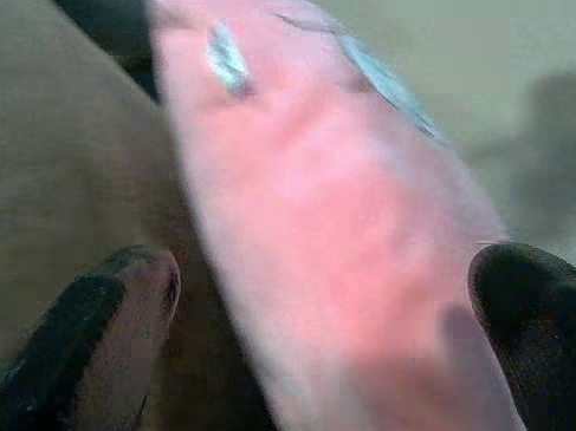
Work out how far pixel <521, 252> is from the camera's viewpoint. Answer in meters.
0.092

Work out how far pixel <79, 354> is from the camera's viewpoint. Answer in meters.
0.065

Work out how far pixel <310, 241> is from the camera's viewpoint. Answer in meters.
0.161

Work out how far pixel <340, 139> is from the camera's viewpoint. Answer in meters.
0.175

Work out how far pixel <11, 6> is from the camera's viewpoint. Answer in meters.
0.216

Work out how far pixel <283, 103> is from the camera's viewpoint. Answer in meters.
0.188

